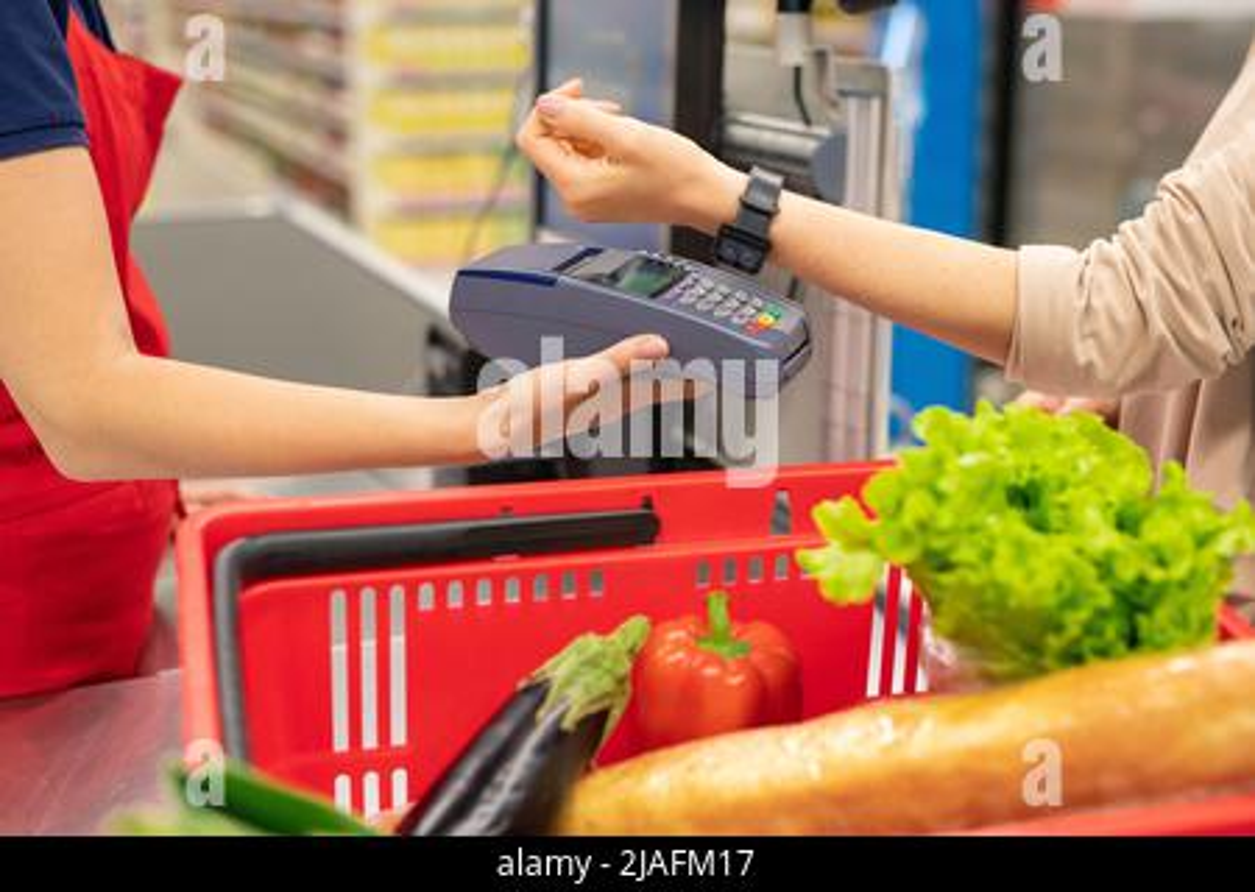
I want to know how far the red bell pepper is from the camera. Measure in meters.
Roughly 1.30 meters.

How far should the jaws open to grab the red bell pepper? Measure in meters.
Roughly 0.09 meters.

